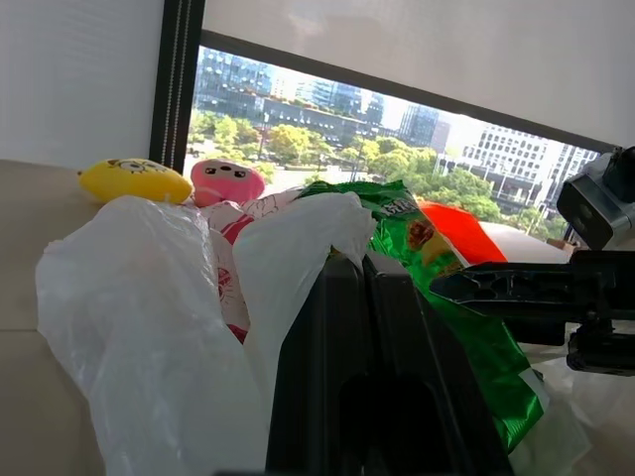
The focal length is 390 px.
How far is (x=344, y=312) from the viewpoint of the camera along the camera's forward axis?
0.223 feet

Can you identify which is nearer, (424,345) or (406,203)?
(424,345)

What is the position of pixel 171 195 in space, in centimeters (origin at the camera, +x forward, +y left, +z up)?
(38.0, 14.0, 4.3)

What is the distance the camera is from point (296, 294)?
0.341 ft

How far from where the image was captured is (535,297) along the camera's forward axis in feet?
0.511

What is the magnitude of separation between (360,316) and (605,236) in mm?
155

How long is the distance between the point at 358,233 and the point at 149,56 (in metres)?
0.614

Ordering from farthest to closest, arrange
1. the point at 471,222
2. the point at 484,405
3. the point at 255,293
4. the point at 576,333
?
the point at 471,222
the point at 576,333
the point at 255,293
the point at 484,405

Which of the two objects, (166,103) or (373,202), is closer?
(373,202)

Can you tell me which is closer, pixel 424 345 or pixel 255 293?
pixel 424 345

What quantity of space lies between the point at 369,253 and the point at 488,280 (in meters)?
0.081

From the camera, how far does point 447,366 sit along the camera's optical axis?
0.062 m

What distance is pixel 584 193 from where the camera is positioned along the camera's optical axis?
17.2 centimetres

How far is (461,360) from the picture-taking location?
0.211 feet

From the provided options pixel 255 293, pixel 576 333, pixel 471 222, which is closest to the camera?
pixel 255 293

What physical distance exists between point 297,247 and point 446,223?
421mm

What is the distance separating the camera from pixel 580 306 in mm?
156

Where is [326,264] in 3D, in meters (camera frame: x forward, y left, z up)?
(0.081, -0.002, -0.005)

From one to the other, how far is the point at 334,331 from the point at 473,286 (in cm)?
10.5

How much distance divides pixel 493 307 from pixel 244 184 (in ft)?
1.133

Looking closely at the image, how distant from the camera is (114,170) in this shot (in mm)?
362

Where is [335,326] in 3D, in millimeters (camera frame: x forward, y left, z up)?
(65, -3, -14)

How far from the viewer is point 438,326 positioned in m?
0.069
